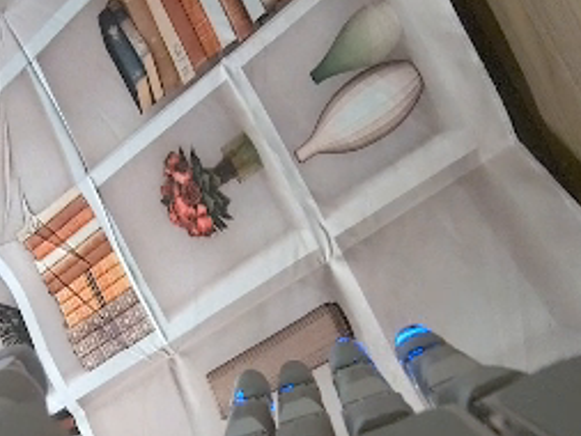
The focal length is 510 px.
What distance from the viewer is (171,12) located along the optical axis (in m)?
0.575

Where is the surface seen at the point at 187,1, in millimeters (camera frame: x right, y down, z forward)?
(-115, -208, 572)

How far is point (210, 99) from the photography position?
0.561m

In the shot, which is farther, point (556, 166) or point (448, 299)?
point (556, 166)

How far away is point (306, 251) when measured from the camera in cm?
55.4

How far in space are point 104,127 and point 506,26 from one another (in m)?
0.394

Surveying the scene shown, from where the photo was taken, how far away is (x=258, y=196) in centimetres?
55.9

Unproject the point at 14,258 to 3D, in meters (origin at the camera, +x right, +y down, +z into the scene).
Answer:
(-0.342, 0.041, 0.579)

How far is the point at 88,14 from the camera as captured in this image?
589mm

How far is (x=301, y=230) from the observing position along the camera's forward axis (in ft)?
1.820

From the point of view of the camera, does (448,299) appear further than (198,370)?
No

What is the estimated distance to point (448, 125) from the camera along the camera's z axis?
1.789ft

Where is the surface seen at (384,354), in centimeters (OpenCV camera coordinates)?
(8.5, 12.0, 50.3)

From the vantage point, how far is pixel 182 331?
0.563 metres

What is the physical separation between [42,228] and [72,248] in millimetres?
45

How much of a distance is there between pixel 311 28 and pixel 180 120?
15.1cm

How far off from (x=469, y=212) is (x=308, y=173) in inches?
5.89

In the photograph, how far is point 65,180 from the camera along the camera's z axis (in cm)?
57.6

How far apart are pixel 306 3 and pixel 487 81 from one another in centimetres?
17.6

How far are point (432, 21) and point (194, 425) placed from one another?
433mm
